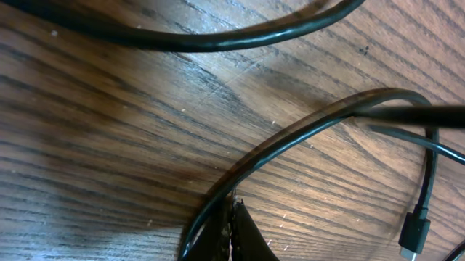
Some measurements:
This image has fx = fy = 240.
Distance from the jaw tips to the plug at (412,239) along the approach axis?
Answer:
3.3 cm or so.
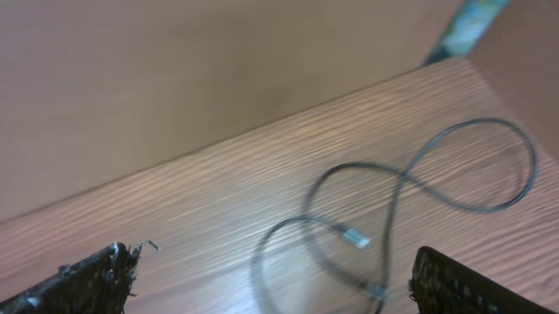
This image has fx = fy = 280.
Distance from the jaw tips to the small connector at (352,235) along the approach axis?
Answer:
20.2 cm or so.
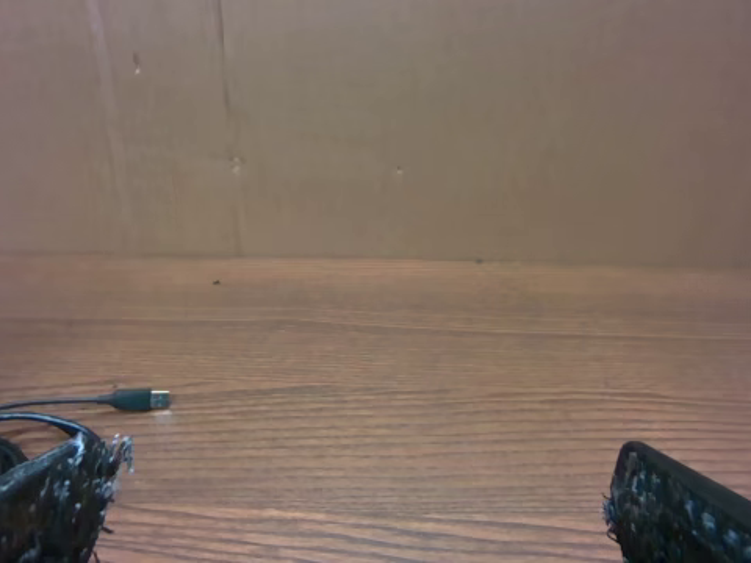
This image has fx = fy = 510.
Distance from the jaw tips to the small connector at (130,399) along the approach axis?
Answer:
24.3 cm or so.
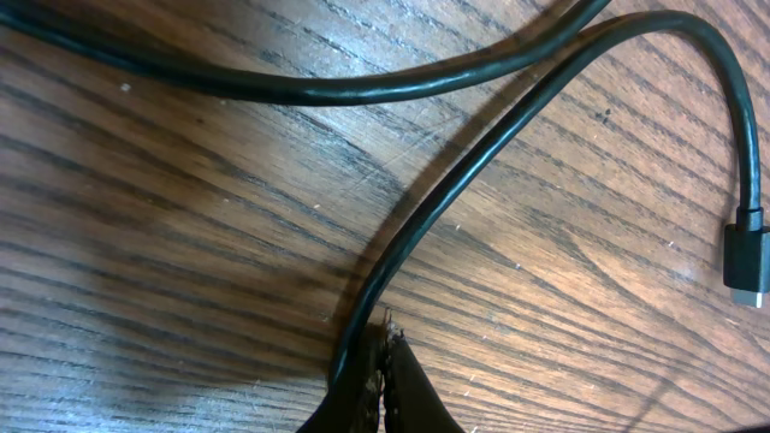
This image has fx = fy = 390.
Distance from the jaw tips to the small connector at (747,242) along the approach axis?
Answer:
4.5 cm or so.
